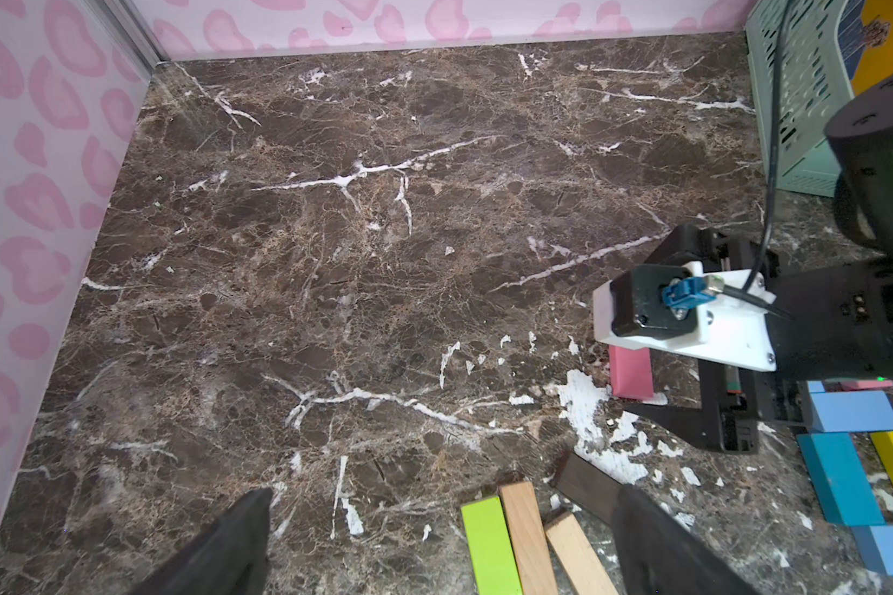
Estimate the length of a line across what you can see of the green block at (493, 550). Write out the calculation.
Actual size ≈ 3.0 cm
Edge pixels: (471, 556), (511, 547)
Apparent size = sqrt((511 - 471)^2 + (556 - 547)^2) = 41 px
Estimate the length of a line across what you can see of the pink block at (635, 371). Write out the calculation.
Actual size ≈ 3.3 cm
Edge pixels: (610, 374), (650, 370)
Apparent size = sqrt((650 - 610)^2 + (374 - 370)^2) = 40 px
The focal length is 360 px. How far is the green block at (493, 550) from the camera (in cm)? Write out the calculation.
Depth = focal length * actual size / apparent size = 360 * 3.0 / 41 = 26.3 cm
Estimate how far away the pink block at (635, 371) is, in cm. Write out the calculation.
Depth = focal length * actual size / apparent size = 360 * 3.3 / 40 = 29.7 cm
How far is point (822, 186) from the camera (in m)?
0.372
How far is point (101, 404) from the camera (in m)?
0.318
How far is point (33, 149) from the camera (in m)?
0.370
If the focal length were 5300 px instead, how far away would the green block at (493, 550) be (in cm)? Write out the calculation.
Depth = focal length * actual size / apparent size = 5300 * 3.0 / 41 = 387.8 cm
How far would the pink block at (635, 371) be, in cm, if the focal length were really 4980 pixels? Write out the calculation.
Depth = focal length * actual size / apparent size = 4980 * 3.3 / 40 = 410.9 cm
